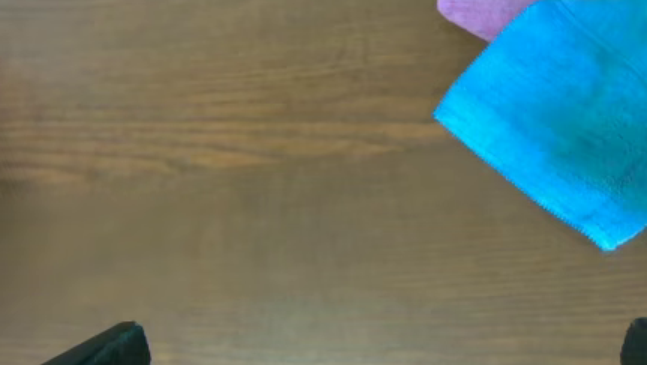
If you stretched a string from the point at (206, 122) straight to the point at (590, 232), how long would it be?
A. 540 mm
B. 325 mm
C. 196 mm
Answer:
B
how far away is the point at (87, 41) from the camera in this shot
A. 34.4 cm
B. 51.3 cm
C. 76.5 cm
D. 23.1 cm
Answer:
B
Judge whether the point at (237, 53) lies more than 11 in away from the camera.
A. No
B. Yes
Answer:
B
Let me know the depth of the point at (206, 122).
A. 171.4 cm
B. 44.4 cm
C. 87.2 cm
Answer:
B
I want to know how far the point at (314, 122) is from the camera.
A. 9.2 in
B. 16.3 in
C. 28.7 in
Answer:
B
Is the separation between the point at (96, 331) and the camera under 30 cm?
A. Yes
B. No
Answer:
B
